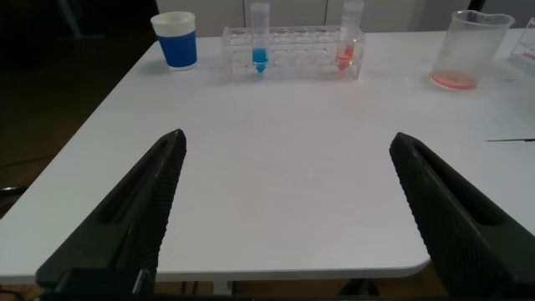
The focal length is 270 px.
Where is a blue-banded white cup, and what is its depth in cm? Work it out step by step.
Pixel: (173, 23)
Opposite edges: (159, 42), (194, 40)
Size in pixels = √((194 − 159)² + (42 − 40)²) = 35 px
True size ≈ 6.3 cm
Distance from the camera = focal length × true size ÷ size in pixels = 270 × 6.3 ÷ 35 = 48.6 cm
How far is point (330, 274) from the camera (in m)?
0.228
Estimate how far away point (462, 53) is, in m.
0.411
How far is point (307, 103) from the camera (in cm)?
42.5
